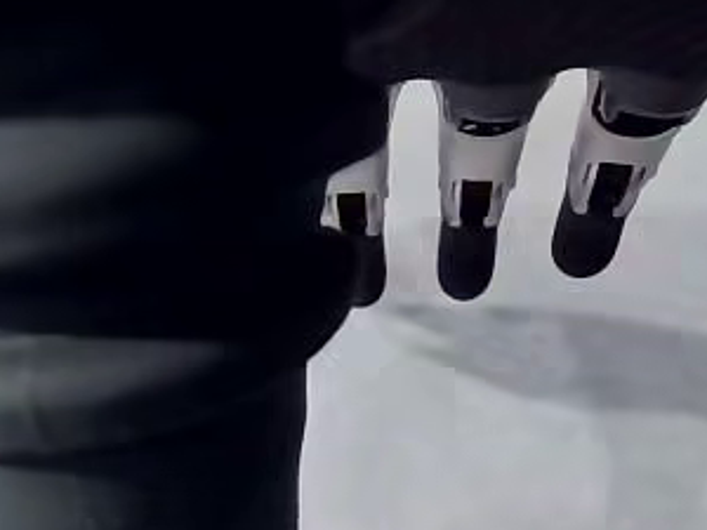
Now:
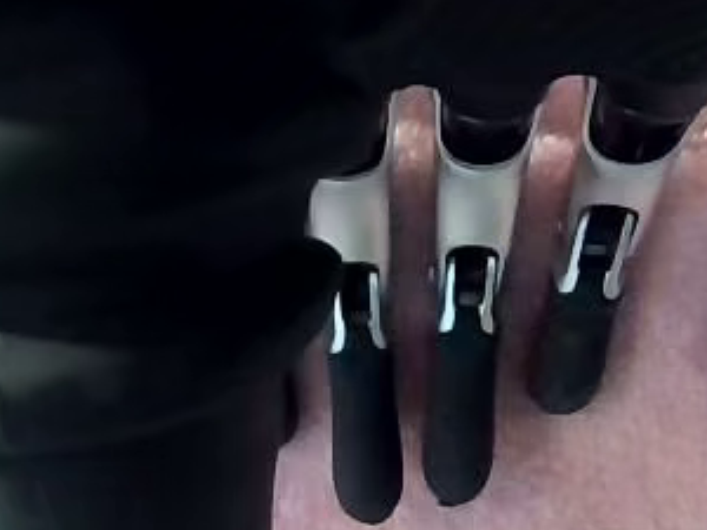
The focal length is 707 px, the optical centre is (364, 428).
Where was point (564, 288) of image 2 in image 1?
moved
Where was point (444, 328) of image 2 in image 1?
moved
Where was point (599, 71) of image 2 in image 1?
on the gripper
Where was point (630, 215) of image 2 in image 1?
on the gripper
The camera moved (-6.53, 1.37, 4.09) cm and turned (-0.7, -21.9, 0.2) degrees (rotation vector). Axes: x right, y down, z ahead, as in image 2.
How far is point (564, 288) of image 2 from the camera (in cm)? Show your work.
Same point in image 1: it moved, so can't triangulate
Depth ≈ 14.0 cm
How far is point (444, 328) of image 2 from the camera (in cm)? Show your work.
Same point in image 1: it moved, so can't triangulate
Depth ≈ 14.3 cm
